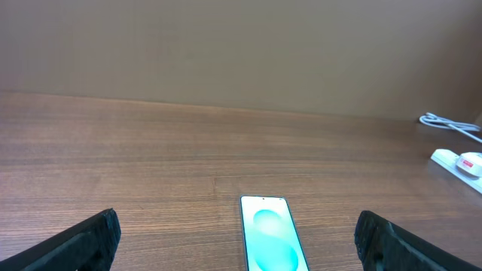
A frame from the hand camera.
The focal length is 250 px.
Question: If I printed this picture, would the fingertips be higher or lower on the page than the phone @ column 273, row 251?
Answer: In the picture, the fingertips appear higher than the phone @ column 273, row 251.

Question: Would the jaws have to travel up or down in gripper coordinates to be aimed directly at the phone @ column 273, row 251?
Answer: Move the gripper down.

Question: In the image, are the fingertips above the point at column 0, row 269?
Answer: Yes.

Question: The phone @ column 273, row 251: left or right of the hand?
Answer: I'm going with right.

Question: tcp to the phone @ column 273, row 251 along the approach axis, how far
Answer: 12.8 cm along the approach axis.

